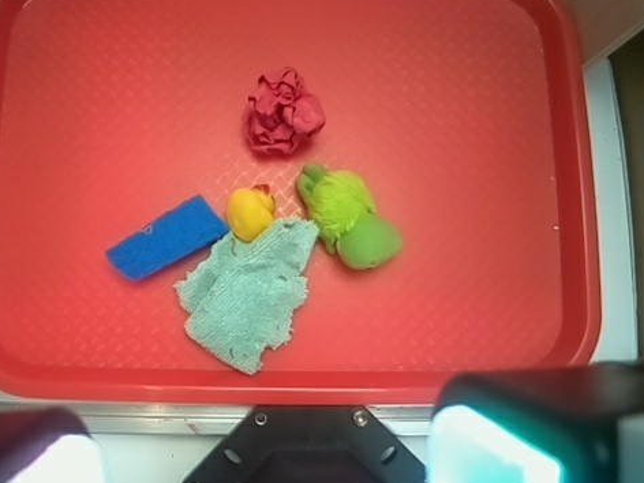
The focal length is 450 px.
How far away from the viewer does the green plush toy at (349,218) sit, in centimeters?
26.0 cm
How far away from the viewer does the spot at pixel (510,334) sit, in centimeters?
30.0 cm
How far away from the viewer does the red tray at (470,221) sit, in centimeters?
30.8 cm
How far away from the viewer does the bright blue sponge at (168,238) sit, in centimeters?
25.9 cm
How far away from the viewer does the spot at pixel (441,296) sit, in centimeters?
29.7 cm
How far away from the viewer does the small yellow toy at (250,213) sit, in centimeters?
25.9 cm
